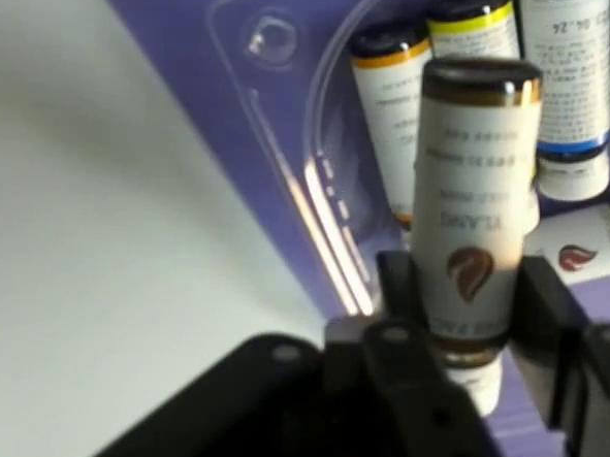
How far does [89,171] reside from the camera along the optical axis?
268 millimetres

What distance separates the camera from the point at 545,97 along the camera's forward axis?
22.2cm

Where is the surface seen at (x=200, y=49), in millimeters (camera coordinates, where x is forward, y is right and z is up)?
(242, -33, 57)

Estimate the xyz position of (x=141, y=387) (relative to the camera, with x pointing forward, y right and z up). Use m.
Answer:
(0.322, -0.068, -0.067)

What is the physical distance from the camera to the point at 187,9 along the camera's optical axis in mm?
235

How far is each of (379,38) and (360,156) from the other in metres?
0.052

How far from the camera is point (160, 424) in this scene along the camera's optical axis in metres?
0.102

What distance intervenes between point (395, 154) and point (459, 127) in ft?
0.291

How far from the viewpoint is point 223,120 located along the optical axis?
0.255 metres

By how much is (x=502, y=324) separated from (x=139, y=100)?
5.87 inches

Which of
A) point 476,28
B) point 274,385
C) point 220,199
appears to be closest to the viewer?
point 274,385

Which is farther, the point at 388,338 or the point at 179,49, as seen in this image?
the point at 179,49

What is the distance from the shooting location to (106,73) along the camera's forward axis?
0.248m

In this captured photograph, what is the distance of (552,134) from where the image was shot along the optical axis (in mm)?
228

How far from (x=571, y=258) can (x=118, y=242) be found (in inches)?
6.37

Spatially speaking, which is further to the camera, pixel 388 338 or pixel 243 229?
pixel 243 229

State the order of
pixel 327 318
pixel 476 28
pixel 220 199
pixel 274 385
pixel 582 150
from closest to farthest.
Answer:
pixel 274 385 → pixel 476 28 → pixel 582 150 → pixel 220 199 → pixel 327 318

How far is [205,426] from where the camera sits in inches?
4.00

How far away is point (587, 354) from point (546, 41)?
0.373 ft

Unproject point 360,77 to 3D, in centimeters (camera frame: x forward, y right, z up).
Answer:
(22.4, 1.7, 4.5)

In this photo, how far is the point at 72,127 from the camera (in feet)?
0.849

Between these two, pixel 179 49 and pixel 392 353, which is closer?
pixel 392 353

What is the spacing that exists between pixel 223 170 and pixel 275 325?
7.1 cm
